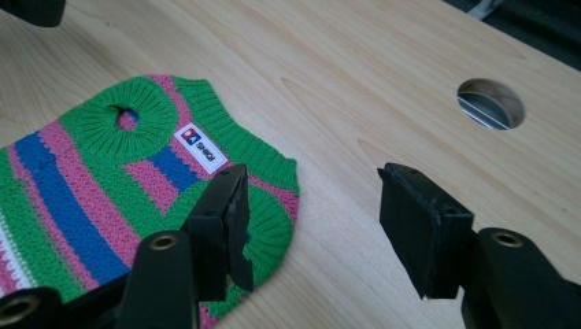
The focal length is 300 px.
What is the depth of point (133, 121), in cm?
19.7
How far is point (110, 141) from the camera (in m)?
0.183
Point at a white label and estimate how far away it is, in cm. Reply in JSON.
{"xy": [191, 136], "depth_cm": 18.6}
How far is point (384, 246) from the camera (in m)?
0.168
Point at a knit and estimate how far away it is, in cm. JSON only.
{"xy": [106, 177], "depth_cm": 17.4}
